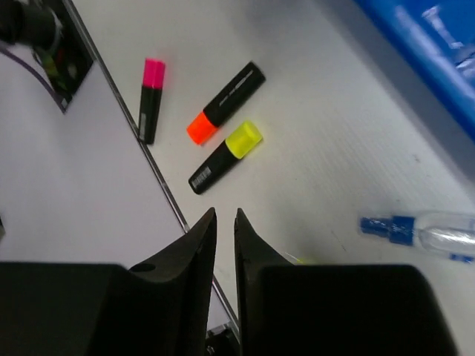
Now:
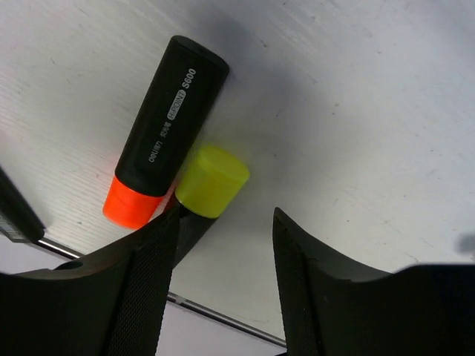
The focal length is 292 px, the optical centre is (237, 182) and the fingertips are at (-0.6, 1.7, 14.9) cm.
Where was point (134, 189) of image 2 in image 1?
[207, 117]
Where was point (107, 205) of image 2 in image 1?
[190, 126]
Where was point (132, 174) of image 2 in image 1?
[210, 110]
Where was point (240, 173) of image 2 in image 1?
[256, 136]
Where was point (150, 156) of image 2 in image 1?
[220, 102]
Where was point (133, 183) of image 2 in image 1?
[208, 114]
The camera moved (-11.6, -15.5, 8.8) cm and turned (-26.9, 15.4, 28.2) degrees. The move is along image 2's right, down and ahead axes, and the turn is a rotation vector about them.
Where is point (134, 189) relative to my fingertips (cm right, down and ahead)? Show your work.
Match in image 1: (207, 117)
Lens distortion: small
Without the rotation = (207, 117) rotated by (26.9, -15.4, -28.2) degrees = (27, -11)
Shift in y = -11 - 189 = -200 px
Pixels from centre = -11 - 182 = -193 px
Depth = (focal length · move down - pixels from centre · move ahead) / shift = (292 · (-15.5) - (-193) · 8.8) / (-200) = (-4526 - (-1698.4)) / (-200) = -2827.6 / (-200) = 14.1 cm
Right of the camera = (x - centre x) · depth / focal length = (134 - 237) · 14.1 / 292 = -5.0 cm
Down from the camera = (y - centre y) · depth / focal length = (189 - 182) · 14.1 / 292 = 0.3 cm
Offset = (right, down, depth) - fingertips = (-5.0, 0.3, 14.1) - (-0.6, 1.7, 14.9) = (-4.4, -1.4, -0.8) cm
Between the fingers? maybe
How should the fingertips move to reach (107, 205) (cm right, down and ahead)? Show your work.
Match in image 1: (190, 126)
Lens distortion: small
Without the rotation = (190, 126) rotated by (26.9, -15.4, -28.2) degrees = (14, 12)
Shift in y = 12 - 205 = -193 px
Pixels from centre = 12 - 182 = -170 px
Depth = (focal length · move down - pixels from centre · move ahead) / shift = (292 · (-15.5) - (-170) · 8.8) / (-193) = (-4526 - (-1496)) / (-193) = -3030 / (-193) = 15.7 cm
Right of the camera = (x - centre x) · depth / focal length = (107 - 237) · 15.7 / 292 = -7.0 cm
Down from the camera = (y - centre y) · depth / focal length = (205 - 182) · 15.7 / 292 = 1.2 cm
Offset = (right, down, depth) - fingertips = (-7.0, 1.2, 15.7) - (-0.6, 1.7, 14.9) = (-6.4, -0.5, 0.8) cm
Between the fingers? no
